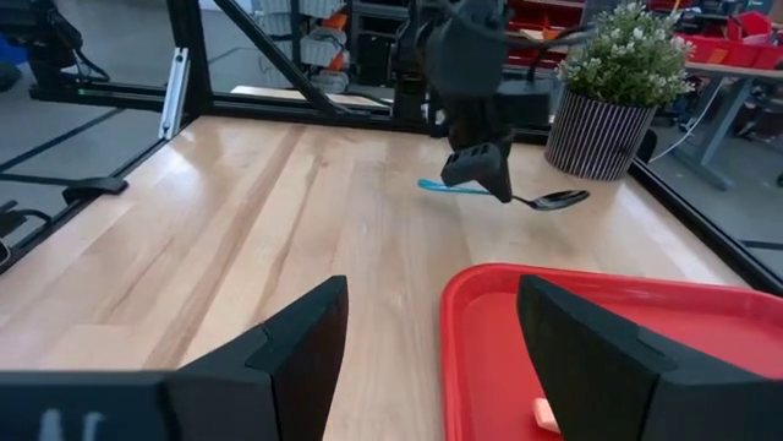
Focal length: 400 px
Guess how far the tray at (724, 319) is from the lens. 35.2 cm.
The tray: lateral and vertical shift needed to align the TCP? 28.9 cm right, 15.0 cm down.
